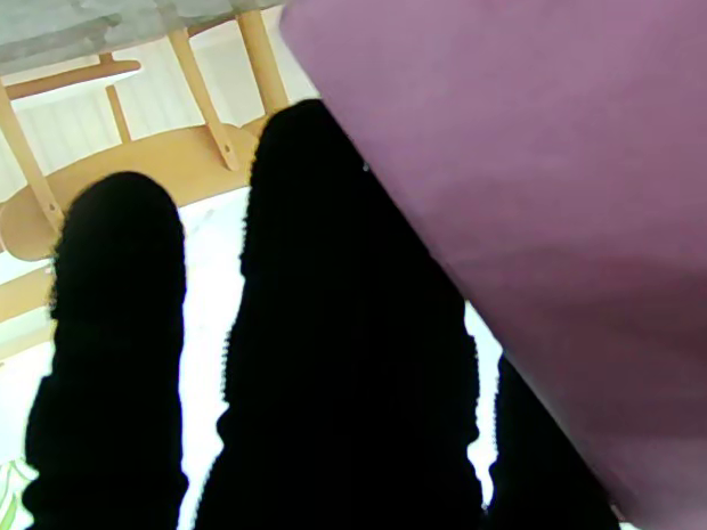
| distance from camera to point x=195, y=166 | 44.0 cm |
| depth order point x=248, y=108 vs point x=54, y=41 - farther | point x=248, y=108 |
| distance camera to point x=143, y=127 | 44.5 cm |
| point x=228, y=279 camera distance | 43.1 cm |
| estimated 3D distance, point x=195, y=166 to point x=143, y=127 | 4.7 cm |
| point x=55, y=106 observed depth | 43.7 cm |
